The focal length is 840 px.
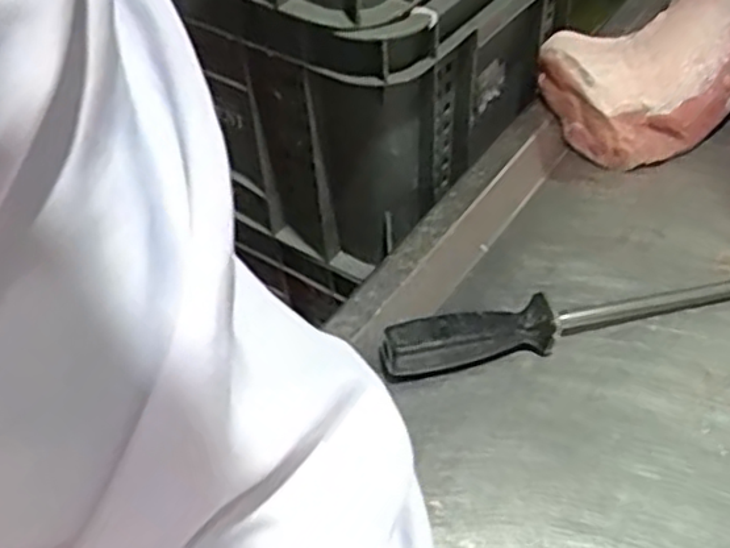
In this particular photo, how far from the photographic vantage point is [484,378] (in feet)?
1.919

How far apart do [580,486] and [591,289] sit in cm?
16.9

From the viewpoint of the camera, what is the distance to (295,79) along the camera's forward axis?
25.43 inches

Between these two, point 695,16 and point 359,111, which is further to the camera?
point 695,16

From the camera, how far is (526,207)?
0.707 metres

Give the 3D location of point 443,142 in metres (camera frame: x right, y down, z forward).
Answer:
(0.069, -0.114, 0.733)

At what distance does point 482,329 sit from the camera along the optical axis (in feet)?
1.904

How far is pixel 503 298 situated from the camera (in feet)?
2.061

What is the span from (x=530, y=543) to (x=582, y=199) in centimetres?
33.1

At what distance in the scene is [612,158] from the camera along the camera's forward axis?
74.0cm

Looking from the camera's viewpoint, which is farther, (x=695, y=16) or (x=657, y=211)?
(x=695, y=16)

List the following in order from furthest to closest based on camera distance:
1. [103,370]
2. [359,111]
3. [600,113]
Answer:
[600,113], [359,111], [103,370]

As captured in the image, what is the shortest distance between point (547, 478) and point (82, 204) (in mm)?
395

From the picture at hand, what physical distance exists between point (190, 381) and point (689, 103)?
65.8cm

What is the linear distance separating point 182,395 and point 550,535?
35.3cm

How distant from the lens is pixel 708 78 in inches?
29.36

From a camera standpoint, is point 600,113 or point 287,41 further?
point 600,113

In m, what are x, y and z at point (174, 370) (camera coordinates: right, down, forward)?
(-0.047, 0.024, 0.212)

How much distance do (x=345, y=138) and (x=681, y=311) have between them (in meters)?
0.288

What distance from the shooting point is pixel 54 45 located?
0.181 meters

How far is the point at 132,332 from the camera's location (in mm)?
211

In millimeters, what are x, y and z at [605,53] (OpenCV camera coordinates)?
(225, -206, 777)

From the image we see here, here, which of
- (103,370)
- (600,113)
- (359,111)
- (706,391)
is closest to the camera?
(103,370)
